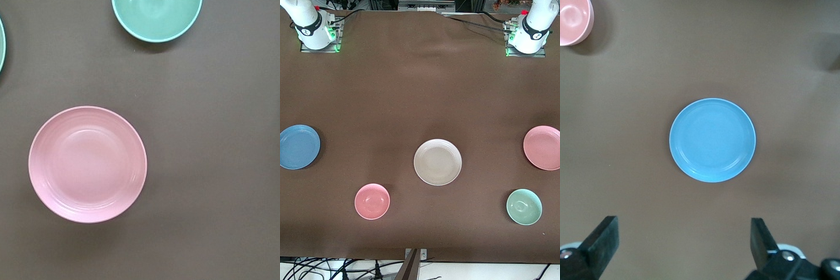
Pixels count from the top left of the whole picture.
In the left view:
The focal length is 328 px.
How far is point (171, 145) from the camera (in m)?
0.564
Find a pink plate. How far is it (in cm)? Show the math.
Location: (88, 164)
Endpoints: (28, 164), (147, 164)
Span in pixels = 147 - 28 = 119 px
Physical span ≈ 19.7 cm
Depth = focal length · physical span / span in pixels = 328 · 19.7 / 119 = 54.3 cm
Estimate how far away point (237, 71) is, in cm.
54.4
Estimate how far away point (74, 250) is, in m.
0.593
